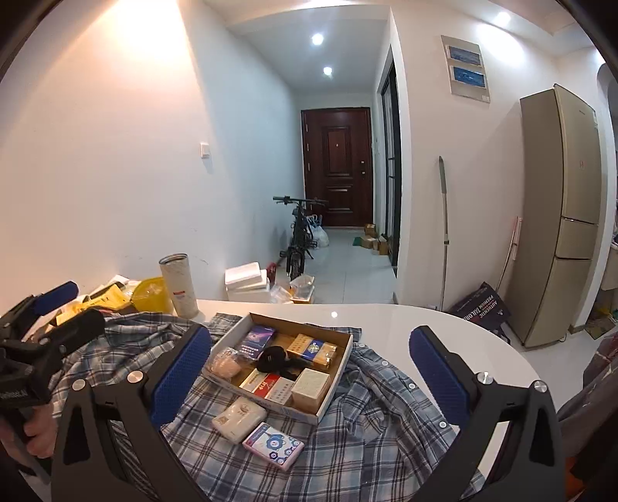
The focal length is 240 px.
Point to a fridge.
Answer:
(559, 216)

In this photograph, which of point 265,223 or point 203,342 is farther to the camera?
point 265,223

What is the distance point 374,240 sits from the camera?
3.14 metres

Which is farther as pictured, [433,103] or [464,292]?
[464,292]

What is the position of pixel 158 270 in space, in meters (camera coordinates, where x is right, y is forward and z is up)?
(-0.716, 0.979, -0.062)

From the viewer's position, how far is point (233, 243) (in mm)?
1736

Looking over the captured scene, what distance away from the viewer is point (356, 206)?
160.47 inches

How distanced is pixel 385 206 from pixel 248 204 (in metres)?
1.94

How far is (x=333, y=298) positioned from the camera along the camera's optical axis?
6.864ft

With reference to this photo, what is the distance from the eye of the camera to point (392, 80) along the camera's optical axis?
74.00 inches

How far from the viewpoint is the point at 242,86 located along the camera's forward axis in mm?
1591

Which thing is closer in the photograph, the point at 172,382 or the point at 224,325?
the point at 172,382

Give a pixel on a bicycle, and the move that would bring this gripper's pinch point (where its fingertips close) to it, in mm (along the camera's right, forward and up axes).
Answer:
[299,236], offset (-95, 2456, 275)

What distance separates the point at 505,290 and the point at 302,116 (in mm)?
3942

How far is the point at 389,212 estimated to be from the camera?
2.80m

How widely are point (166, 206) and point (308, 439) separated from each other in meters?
1.15

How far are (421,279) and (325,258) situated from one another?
158.2 cm

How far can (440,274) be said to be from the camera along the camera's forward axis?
147.6cm

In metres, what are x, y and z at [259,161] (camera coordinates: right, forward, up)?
(-0.472, 2.136, 0.929)
